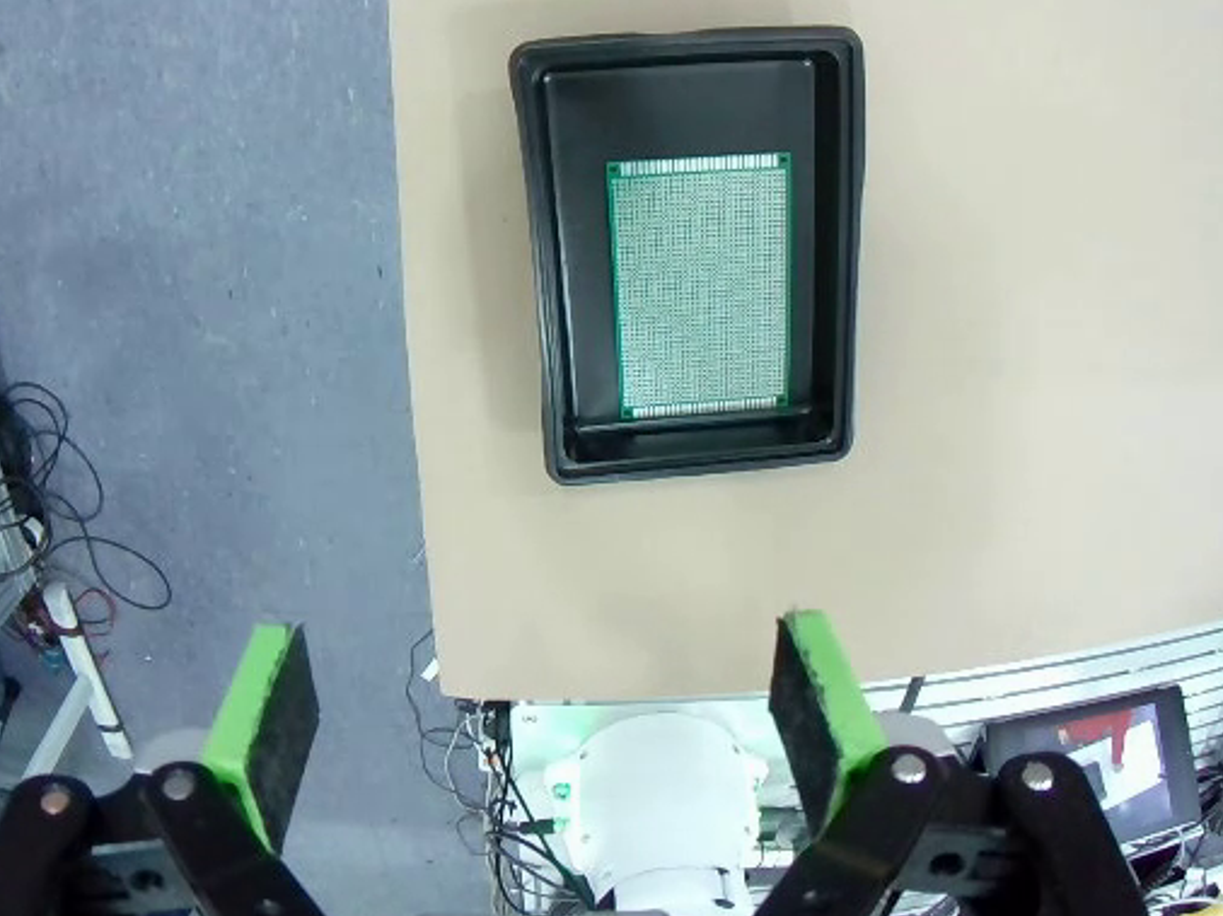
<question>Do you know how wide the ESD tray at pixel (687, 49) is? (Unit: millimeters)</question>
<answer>137 mm</answer>
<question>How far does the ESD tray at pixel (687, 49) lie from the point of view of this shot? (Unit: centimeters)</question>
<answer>31.8 cm</answer>
